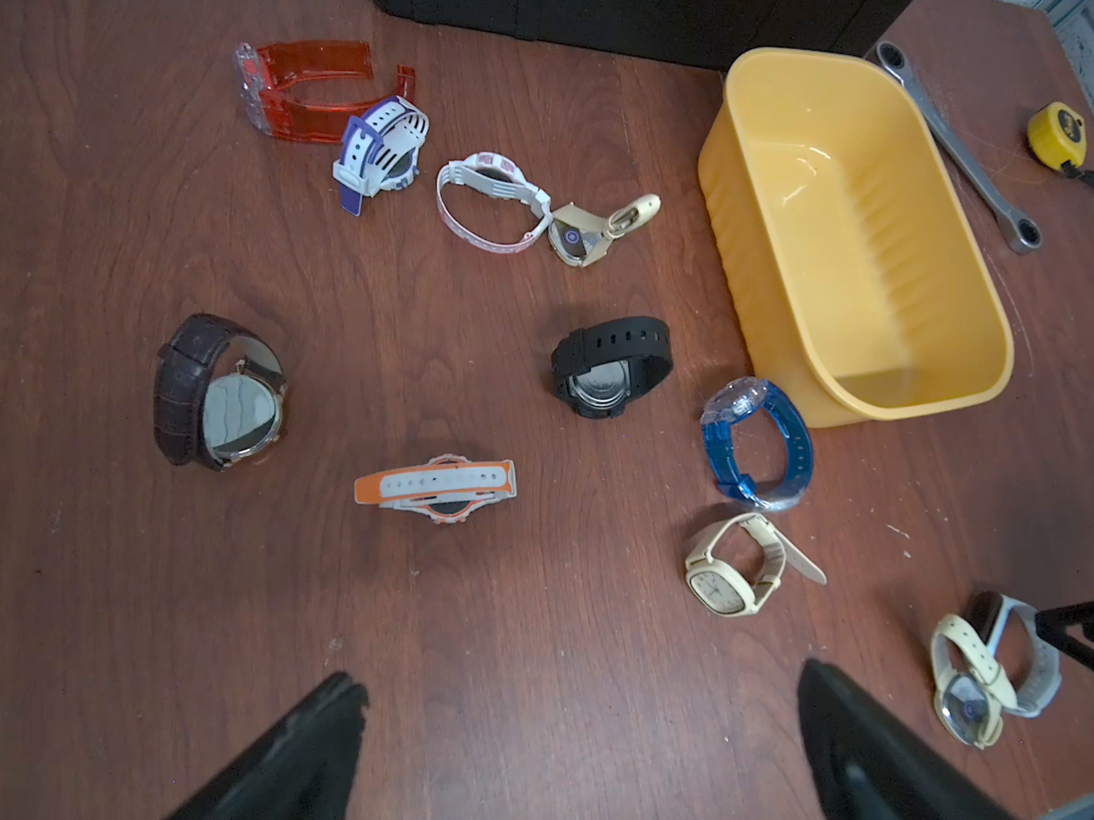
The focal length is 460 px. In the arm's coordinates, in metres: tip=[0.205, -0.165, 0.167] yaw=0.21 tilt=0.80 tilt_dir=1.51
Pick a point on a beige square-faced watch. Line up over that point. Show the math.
Beige square-faced watch: pixel (736, 599)
Where the gripper would land: (508, 608)
Offset right in the image ≈ 0.120 m
Offset up in the image ≈ 0.003 m
Image right, in the arm's axes = (cos(yaw), sin(yaw)) = (cos(0.21), sin(0.21)) = (0.978, 0.208)
Image up, in the arm's axes = (-sin(yaw), cos(yaw)) = (-0.208, 0.978)
Move = offset right * image right + offset up * image up = 0.120 * (0.978, 0.208) + 0.003 * (-0.208, 0.978) = (0.117, 0.028) m
Goal = tip + move = (0.205, -0.165) + (0.117, 0.028) = (0.322, -0.137) m
Length of the move = sqrt(0.117^2 + 0.028^2) = 0.120 m
Lined up before the move (within 0.02 m)? 0.120 >= 0.02, so no
